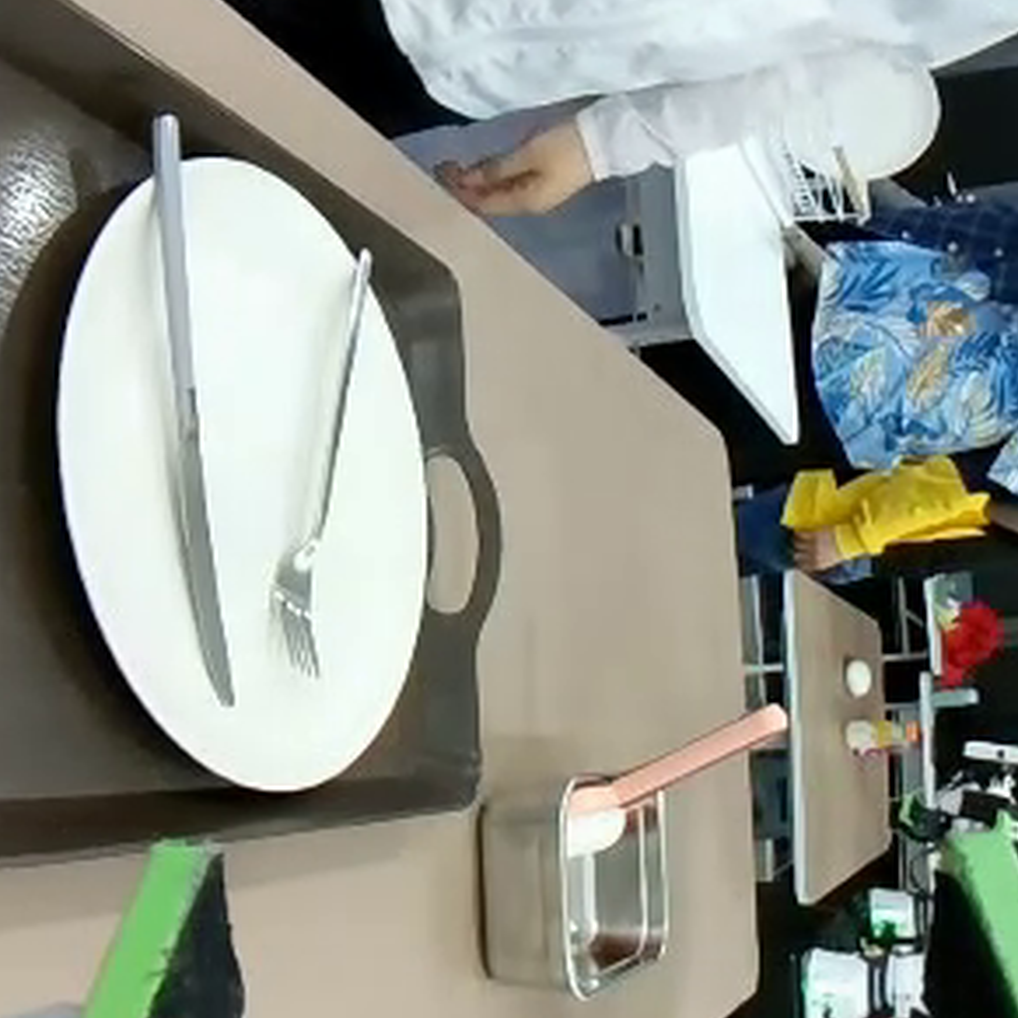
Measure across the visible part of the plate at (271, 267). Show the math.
True span ≈ 25.1 cm
Edge pixels: (190, 162), (295, 790)
Apparent span = √((295 - 190)² + (790 - 162)²) = 637 px
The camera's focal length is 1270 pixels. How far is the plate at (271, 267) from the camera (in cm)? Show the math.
Distance = focal length × true span / apparent span = 1270 × 25.1 / 637 = 50.0 cm
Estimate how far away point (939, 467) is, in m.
2.118
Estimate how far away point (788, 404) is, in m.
1.763
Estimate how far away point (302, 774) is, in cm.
49.6
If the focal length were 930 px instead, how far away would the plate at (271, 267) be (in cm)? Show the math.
Distance = focal length × true span / apparent span = 930 × 25.1 / 637 = 36.6 cm
